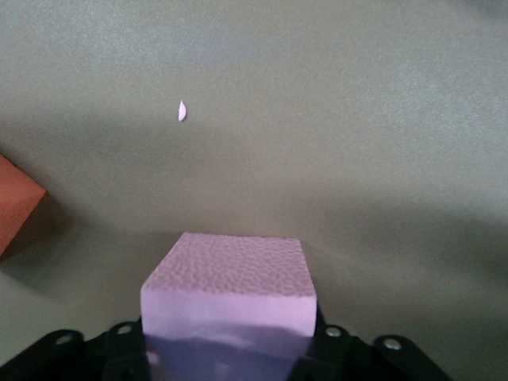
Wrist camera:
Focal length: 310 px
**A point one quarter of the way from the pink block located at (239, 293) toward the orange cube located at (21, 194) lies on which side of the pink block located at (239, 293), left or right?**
left

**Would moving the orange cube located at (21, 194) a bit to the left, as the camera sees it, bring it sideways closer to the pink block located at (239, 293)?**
no

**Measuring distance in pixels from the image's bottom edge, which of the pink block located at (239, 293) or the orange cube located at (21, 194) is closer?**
the pink block

